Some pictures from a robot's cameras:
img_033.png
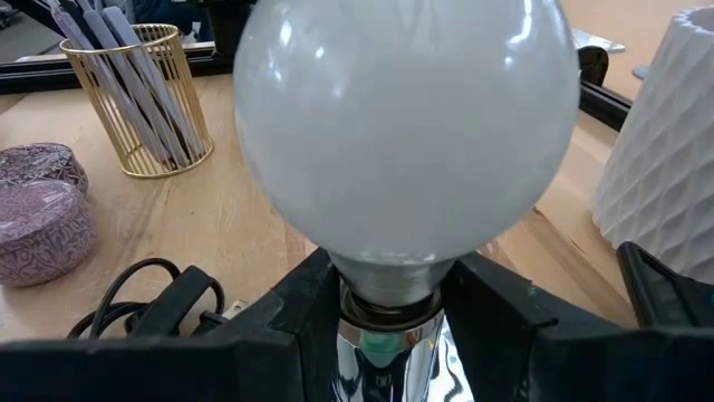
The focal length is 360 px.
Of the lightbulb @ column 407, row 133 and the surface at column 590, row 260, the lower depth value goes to the lightbulb @ column 407, row 133.
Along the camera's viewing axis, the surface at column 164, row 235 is 24.2 centimetres out.
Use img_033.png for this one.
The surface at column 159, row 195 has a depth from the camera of 27.8 centimetres.
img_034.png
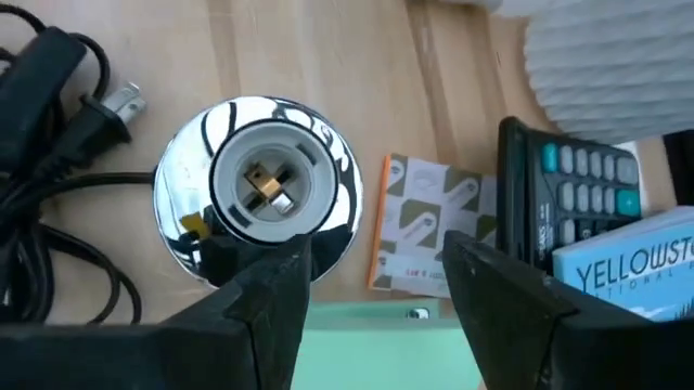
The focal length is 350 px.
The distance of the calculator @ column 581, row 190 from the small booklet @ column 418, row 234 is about 10.1 centimetres.
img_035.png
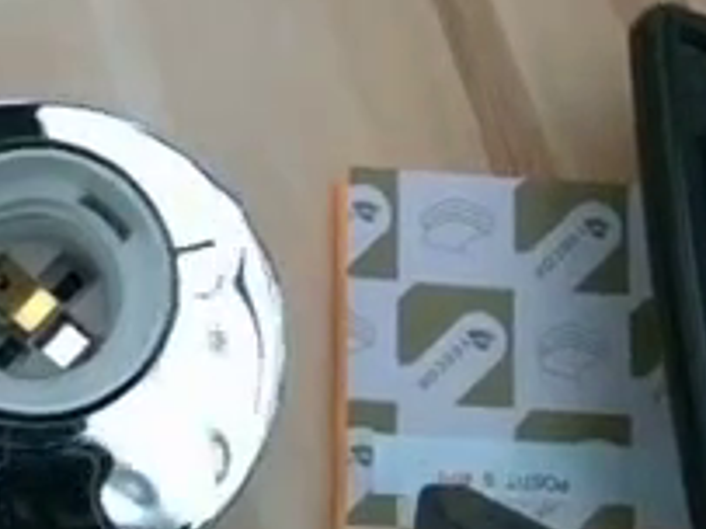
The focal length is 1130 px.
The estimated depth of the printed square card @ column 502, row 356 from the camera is 24.3 centimetres.
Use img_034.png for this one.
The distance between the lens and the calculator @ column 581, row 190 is 20.6 centimetres.
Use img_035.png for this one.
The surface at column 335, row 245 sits 24.1 centimetres from the camera.
